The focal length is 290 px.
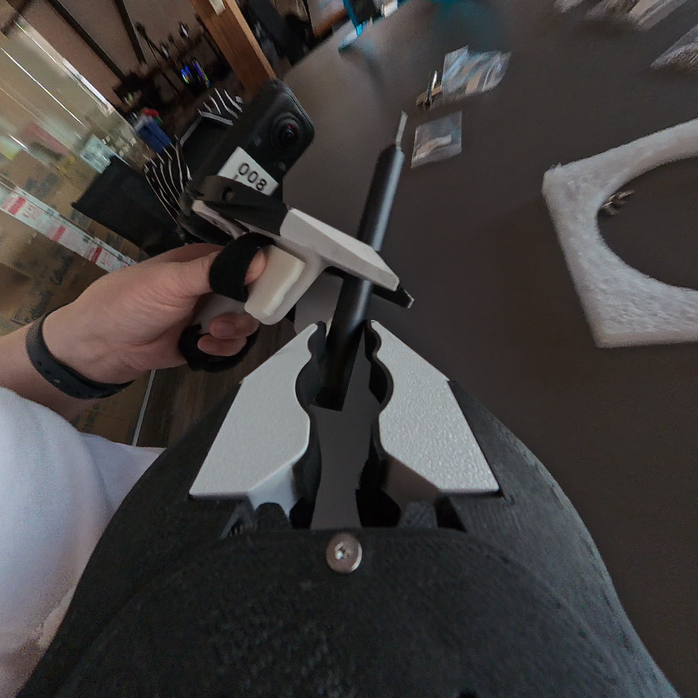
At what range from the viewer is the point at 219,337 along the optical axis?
0.186 m

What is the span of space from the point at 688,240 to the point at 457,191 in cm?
13.3

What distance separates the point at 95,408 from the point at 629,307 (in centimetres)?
246.5

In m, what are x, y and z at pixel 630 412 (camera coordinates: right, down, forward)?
(0.116, 0.026, 0.121)

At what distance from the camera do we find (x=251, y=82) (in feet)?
9.284

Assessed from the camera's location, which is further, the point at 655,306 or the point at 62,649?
the point at 655,306

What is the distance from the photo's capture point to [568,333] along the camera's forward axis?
0.474 feet

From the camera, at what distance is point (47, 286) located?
1.901 metres

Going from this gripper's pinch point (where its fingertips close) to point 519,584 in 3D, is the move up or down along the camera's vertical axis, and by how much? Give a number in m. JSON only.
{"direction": "down", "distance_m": 0.050}

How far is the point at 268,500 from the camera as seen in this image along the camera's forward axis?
6.6cm

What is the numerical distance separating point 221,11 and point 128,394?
125.50 inches

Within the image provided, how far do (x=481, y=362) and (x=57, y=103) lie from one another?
13.213 ft

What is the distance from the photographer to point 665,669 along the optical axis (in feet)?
0.295

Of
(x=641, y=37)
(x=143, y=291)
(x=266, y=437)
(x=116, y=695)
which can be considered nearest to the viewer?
(x=116, y=695)

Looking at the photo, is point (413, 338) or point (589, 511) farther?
point (413, 338)

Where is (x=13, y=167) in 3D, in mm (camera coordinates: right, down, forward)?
(-2296, -1244, 2003)

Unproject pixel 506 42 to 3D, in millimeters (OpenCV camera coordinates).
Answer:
(151, -293, 280)

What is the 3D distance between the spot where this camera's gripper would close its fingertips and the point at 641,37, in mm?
298

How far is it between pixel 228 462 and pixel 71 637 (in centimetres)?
3.3

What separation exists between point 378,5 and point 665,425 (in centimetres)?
60.1

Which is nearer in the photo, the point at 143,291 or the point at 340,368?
the point at 340,368

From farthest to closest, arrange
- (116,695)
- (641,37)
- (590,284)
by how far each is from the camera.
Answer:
(641,37) > (590,284) > (116,695)

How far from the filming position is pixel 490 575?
47 mm

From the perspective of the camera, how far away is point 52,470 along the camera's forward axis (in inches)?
6.34

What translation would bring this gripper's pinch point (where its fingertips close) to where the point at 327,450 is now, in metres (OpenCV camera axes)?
(-0.011, 0.074, 0.023)

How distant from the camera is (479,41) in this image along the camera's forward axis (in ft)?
0.994

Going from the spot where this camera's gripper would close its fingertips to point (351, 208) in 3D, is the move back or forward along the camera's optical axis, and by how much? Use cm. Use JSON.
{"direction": "forward", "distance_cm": 12.4}
